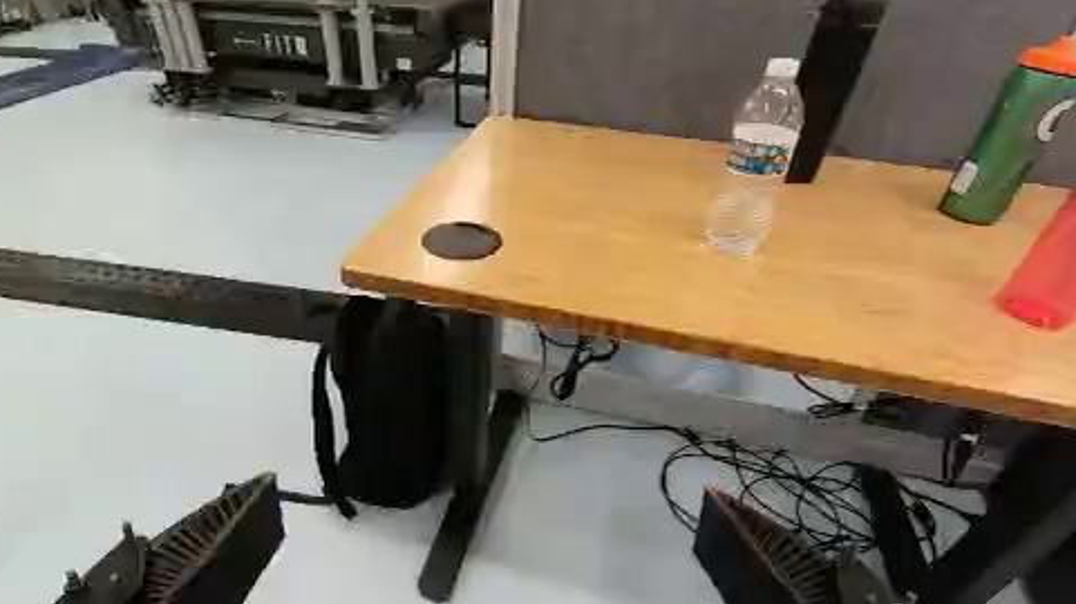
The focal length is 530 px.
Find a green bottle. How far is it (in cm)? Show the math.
Pixel: (1036, 95)
Edges: (988, 114), (1040, 145)
Size in the image = sqrt((1040 - 988)^2 + (145 - 114)^2) = 61 px
Physical size: about 6.9 cm
Distance = focal length * physical size / size in the image = 530 * 6.9 / 61 = 60.0 cm
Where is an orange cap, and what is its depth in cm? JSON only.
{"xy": [1056, 57], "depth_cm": 57.7}
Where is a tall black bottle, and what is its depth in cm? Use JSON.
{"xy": [853, 12], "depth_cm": 64.2}
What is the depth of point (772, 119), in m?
0.523
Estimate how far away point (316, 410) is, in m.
1.093
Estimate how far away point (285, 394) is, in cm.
140.5
